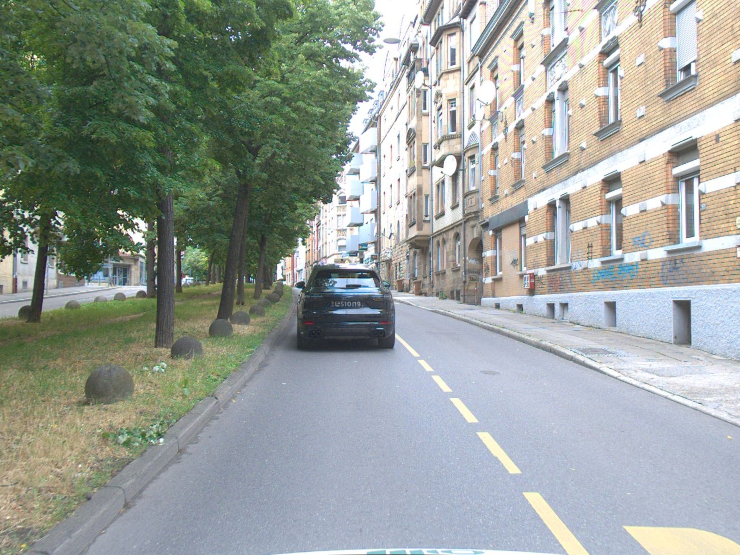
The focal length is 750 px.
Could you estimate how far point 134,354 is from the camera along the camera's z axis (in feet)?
40.3

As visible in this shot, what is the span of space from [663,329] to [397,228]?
147 ft

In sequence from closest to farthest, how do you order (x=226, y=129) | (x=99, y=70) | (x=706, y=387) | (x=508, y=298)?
1. (x=99, y=70)
2. (x=706, y=387)
3. (x=226, y=129)
4. (x=508, y=298)

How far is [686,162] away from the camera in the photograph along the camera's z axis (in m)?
15.7

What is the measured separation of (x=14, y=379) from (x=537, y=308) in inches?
737

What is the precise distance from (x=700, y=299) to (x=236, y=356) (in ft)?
29.7

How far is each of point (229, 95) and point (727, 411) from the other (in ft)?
30.1

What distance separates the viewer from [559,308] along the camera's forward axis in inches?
897

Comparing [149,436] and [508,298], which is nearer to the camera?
[149,436]

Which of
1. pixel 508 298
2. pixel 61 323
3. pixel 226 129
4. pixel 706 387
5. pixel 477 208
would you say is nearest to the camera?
pixel 706 387

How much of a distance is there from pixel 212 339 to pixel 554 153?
559 inches

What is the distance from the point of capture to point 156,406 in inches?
302

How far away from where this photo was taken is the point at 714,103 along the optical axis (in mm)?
14110

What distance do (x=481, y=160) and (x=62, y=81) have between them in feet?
77.9

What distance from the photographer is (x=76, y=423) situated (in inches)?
272

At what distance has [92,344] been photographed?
13.6m

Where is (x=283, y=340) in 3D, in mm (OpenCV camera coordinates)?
(-1966, 1361, 17042)

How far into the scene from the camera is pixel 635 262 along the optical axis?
1755 cm

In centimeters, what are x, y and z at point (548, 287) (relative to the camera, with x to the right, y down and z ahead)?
(579, 32, 2414)

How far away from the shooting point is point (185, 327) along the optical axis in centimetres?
1776

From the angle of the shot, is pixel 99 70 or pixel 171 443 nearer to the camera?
pixel 171 443

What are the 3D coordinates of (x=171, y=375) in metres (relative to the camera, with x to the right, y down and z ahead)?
(-2.50, 1.18, 9.48)

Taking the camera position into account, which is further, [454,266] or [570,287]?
[454,266]
